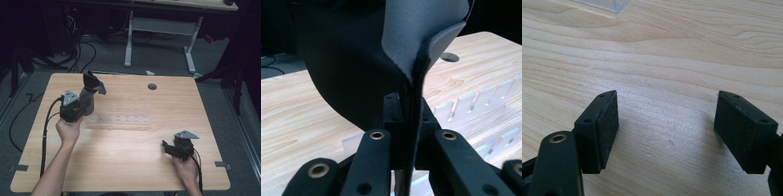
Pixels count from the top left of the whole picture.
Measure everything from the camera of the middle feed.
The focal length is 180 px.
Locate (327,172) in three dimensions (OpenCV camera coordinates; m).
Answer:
(-0.020, 0.023, 0.054)

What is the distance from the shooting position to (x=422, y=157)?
0.078 meters

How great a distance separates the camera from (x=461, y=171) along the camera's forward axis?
0.053 m

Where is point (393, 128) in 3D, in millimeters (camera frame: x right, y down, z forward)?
(1, 14, 79)

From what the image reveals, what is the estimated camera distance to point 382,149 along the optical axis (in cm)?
6.4

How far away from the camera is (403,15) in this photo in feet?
0.208

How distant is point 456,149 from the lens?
0.210ft

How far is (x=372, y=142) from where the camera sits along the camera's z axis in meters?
0.067

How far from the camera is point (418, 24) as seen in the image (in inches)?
2.56

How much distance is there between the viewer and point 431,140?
7.6 cm
